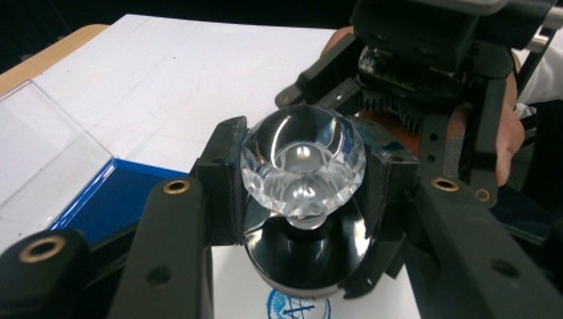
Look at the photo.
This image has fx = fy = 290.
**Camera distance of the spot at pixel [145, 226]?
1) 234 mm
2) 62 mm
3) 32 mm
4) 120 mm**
2)

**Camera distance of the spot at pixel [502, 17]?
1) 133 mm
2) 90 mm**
2)

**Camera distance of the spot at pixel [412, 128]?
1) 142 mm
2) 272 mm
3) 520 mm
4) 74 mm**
1)

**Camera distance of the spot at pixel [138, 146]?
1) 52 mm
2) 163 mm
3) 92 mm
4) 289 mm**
4)

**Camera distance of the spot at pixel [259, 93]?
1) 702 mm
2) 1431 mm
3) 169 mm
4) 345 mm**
4)

